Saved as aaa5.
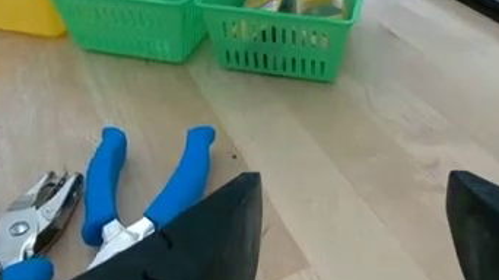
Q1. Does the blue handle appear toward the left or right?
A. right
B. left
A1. B. left

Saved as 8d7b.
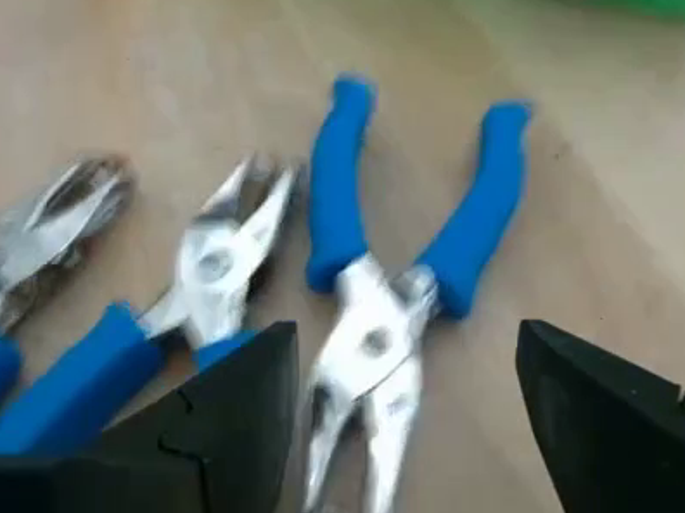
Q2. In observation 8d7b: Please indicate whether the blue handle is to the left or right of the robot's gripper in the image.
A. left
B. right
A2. B. right

